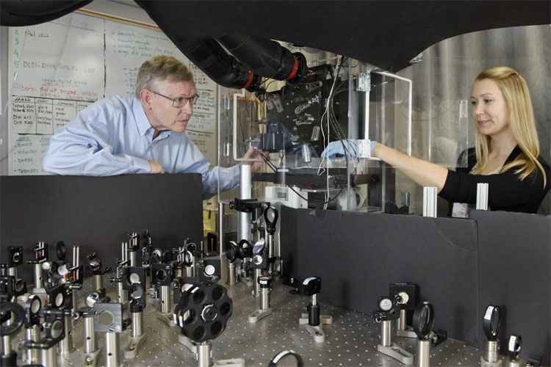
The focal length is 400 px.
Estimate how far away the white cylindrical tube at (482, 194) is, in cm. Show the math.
Edges: (482, 182), (482, 210)
Physical span ≈ 7.3 cm
Span in the image = 210 - 182 = 28 px
Depth = focal length · physical span / span in the image = 400 · 7.3 / 28 = 104.3 cm
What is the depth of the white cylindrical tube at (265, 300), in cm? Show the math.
Edges: (265, 288), (264, 309)
Physical span ≈ 6.8 cm
Span in the image = √((265 - 264)² + (309 - 288)²) = 21 px
Depth = focal length · physical span / span in the image = 400 · 6.8 / 21 = 129.5 cm
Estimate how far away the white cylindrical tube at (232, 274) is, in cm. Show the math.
Edges: (232, 262), (231, 285)
Physical span ≈ 8.9 cm
Span in the image = √((232 - 231)² + (285 - 262)²) = 23 px
Depth = focal length · physical span / span in the image = 400 · 8.9 / 23 = 154.8 cm
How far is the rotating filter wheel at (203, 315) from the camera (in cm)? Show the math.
Edges: (202, 281), (202, 342)
Physical span ≈ 13.7 cm
Span in the image = 342 - 281 = 61 px
Depth = focal length · physical span / span in the image = 400 · 13.7 / 61 = 89.8 cm
